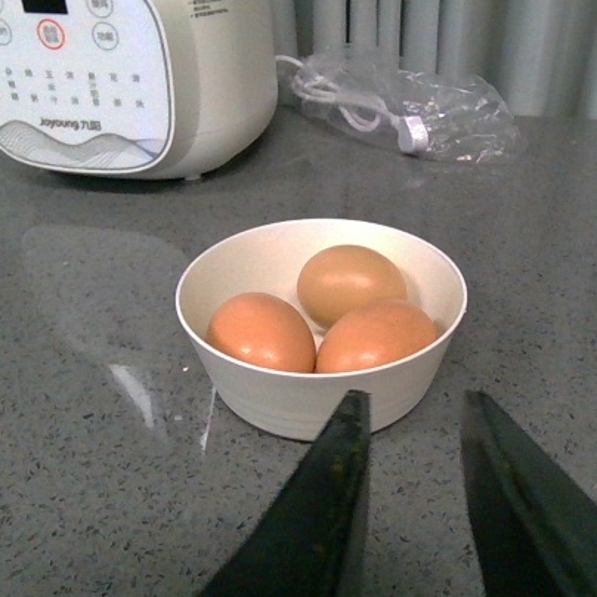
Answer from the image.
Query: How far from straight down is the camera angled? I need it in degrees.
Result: 57
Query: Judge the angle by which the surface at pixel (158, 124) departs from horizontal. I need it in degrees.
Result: 90
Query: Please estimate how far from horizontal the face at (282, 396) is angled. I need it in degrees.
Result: 75
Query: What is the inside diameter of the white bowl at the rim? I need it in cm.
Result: 11.3
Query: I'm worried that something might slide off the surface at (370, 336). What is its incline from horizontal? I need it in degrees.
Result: 15
